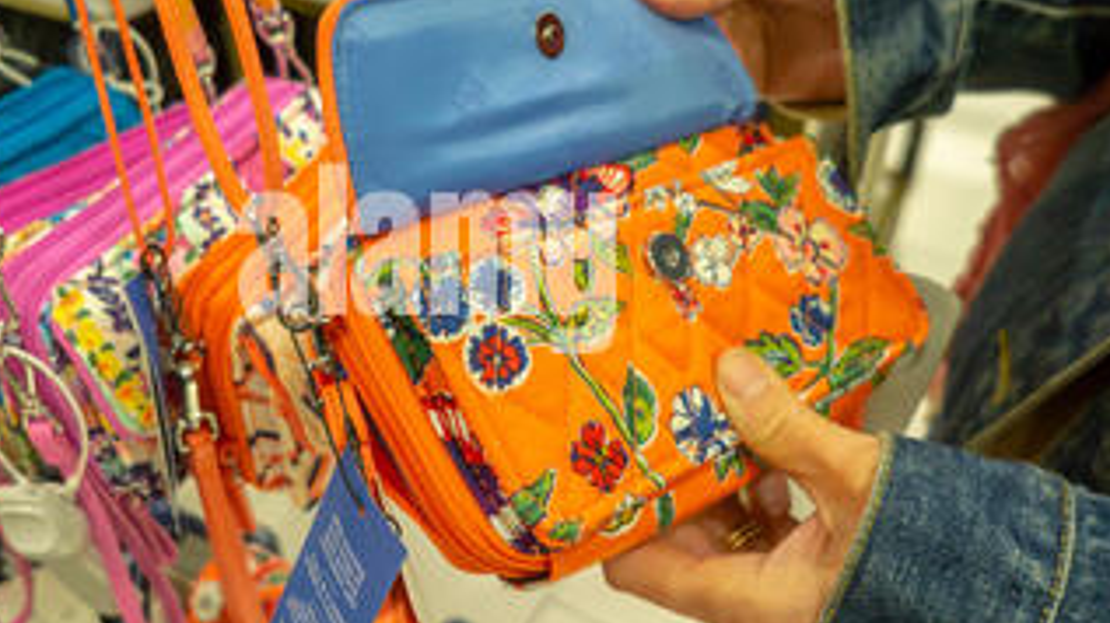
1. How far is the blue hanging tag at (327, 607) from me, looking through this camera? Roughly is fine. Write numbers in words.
thirty-nine centimetres
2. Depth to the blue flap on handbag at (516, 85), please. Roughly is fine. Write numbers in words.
forty-one centimetres
